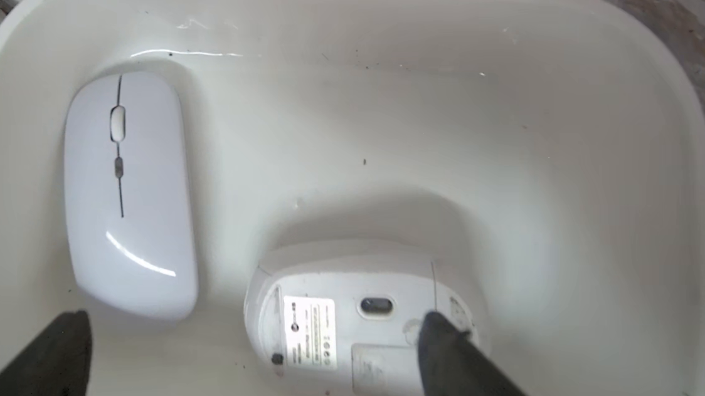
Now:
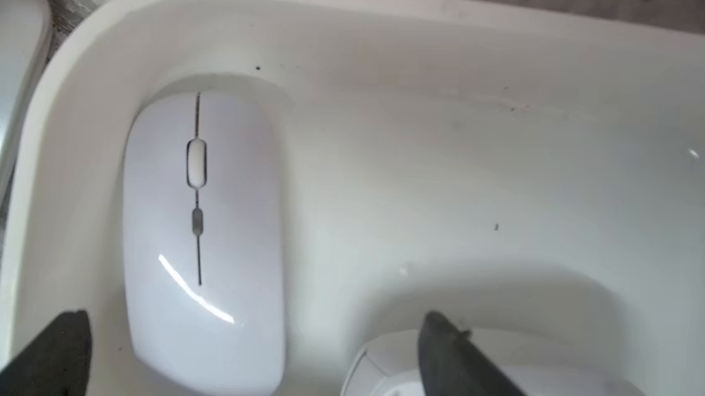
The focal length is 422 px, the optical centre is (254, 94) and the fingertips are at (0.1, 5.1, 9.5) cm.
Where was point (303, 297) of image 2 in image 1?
[214, 234]
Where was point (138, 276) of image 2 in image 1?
[77, 225]
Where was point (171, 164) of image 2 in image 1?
[98, 127]
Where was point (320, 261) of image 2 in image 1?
[227, 203]
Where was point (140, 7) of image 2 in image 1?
out of view
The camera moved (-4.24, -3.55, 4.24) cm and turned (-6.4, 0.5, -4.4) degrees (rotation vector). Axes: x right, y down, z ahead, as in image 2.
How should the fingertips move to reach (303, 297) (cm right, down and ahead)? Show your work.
Same point in image 1: (214, 234)
Lens distortion: small
With the camera's turn undone = (214, 234) rotated by (6.4, -0.5, 4.4) degrees = (203, 180)
Parallax in y = 180 - 297 = -117 px
Pixels from centre = 180 - 94 = 86 px
Depth = (focal length * move down - pixels from centre * move ahead) / parallax = (422 * (-3.55) - 86 * 4.24) / (-117) = (-1498.1 - 364.64) / (-117) = -1862.74 / (-117) = 15.9 cm
Right of the camera ~ 1.9 cm
Down from the camera ~ 7.2 cm
From the fingertips = (right, down, depth) - fingertips = (1.9, 7.2, 15.9) - (0.1, 5.1, 9.5) = (1.8, 2.1, 6.4) cm
Would closing now pinch that exact spot? no
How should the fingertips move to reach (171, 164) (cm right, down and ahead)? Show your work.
Same point in image 1: (98, 127)
Lens distortion: small
With the camera's turn undone = (98, 127) rotated by (6.4, -0.5, 4.4) degrees = (94, 68)
Parallax in y = 68 - 164 = -96 px
Pixels from centre = 68 - 94 = -26 px
Depth = (focal length * move down - pixels from centre * move ahead) / parallax = (422 * (-3.55) - (-26) * 4.24) / (-96) = (-1498.1 - (-110.24)) / (-96) = -1387.86 / (-96) = 14.5 cm
Right of the camera ~ -2.8 cm
Down from the camera ~ 2.2 cm
From the fingertips = (right, down, depth) - fingertips = (-2.8, 2.2, 14.5) - (0.1, 5.1, 9.5) = (-2.9, -2.9, 5.0) cm
Would closing now pinch that exact spot? no
